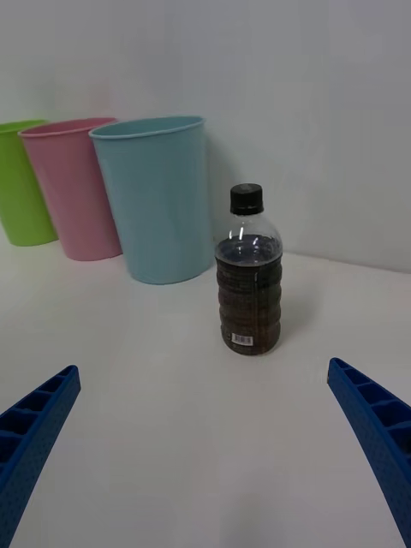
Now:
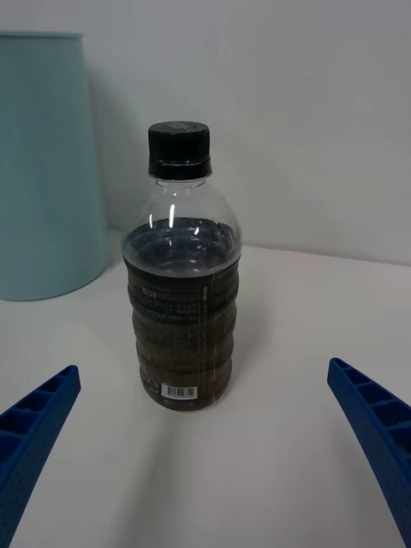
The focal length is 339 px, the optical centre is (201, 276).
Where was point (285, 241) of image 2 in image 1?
[347, 255]
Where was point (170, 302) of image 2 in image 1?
[237, 280]
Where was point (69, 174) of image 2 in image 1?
[190, 203]
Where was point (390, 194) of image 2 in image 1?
out of view
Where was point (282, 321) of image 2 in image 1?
[327, 312]
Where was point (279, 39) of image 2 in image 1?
[339, 110]
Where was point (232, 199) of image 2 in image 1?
[304, 221]
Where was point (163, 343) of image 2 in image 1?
[232, 305]
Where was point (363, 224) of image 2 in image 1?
out of view
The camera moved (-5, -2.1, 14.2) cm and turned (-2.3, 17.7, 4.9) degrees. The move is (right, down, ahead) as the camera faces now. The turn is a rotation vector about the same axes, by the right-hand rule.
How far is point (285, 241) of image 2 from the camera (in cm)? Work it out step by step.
In image 1: (347, 255)
Lens distortion: small
Without the rotation = (347, 255) rotated by (2.3, -17.7, -4.9) degrees = (232, 236)
Shift in x = 232 − 285 = -53 px
Pixels from centre = 232 − 201 = 31 px
Depth = (focal length × move right − pixels from centre × move ahead) / shift = (339 × (-5) − 31 × 14.2) / (-53) = (-1695 − 440.2) / (-53) = -2135.2 / (-53) = 40.3 cm
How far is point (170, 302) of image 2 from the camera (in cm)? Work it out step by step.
In image 1: (237, 280)
Lens distortion: small
Without the rotation = (237, 280) rotated by (2.3, -17.7, -4.9) degrees = (131, 268)
Shift in x = 131 − 170 = -39 px
Pixels from centre = 131 − 201 = -70 px
Depth = (focal length × move right − pixels from centre × move ahead) / shift = (339 × (-5) − (-70) × 14.2) / (-39) = (-1695 − (-994)) / (-39) = -701 / (-39) = 18.0 cm
